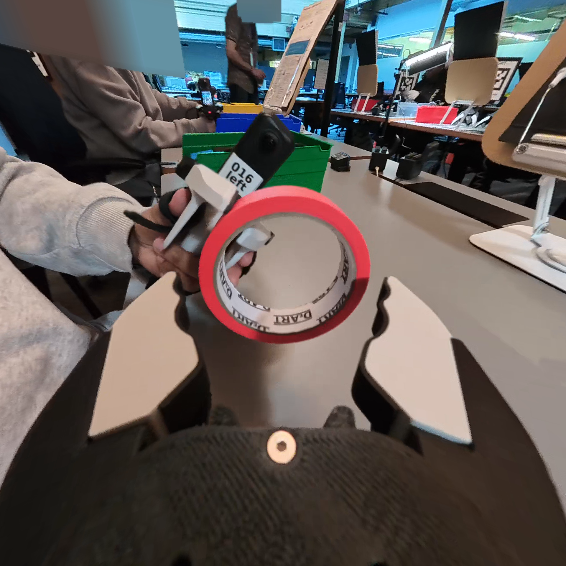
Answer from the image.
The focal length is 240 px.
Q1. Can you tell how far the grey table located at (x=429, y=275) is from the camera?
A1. ~32.6 centimeters

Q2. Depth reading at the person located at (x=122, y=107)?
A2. ~76.8 centimeters

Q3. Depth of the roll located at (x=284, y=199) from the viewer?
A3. ~11.3 centimeters

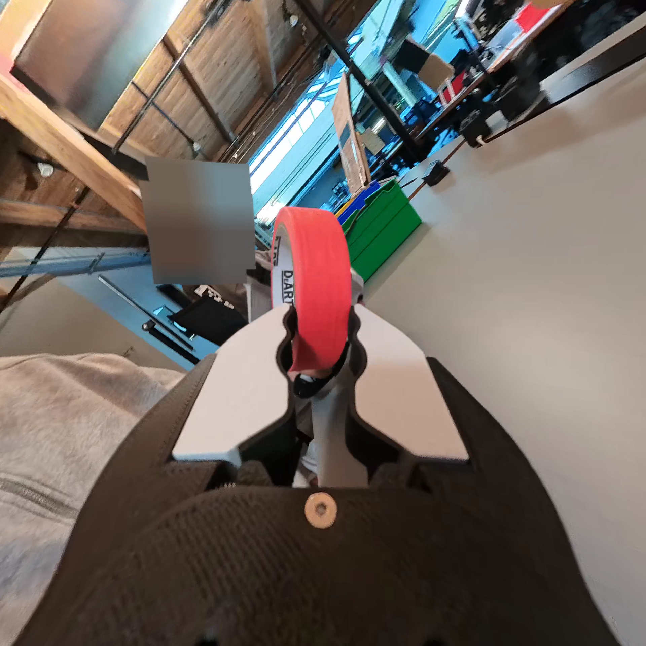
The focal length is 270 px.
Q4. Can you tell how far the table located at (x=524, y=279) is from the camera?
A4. ~22.3 centimeters

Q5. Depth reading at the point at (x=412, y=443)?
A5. ~6.7 centimeters

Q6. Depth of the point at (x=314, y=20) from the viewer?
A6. ~134.5 centimeters

